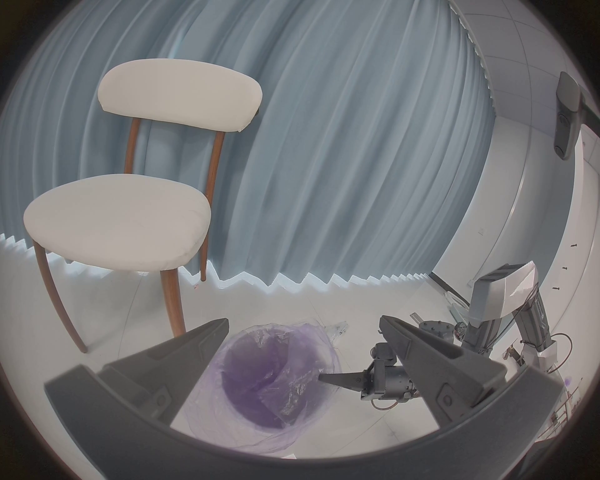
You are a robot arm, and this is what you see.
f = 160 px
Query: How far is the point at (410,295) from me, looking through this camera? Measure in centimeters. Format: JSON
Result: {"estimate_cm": 127.3}
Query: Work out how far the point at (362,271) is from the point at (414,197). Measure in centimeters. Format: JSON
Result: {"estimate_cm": 63.9}
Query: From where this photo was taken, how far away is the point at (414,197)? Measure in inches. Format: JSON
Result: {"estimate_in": 36.6}
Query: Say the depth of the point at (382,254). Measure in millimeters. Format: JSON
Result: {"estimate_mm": 1122}
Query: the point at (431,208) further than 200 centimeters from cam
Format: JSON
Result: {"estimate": false}
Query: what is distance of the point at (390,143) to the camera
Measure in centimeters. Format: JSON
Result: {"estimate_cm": 65.1}
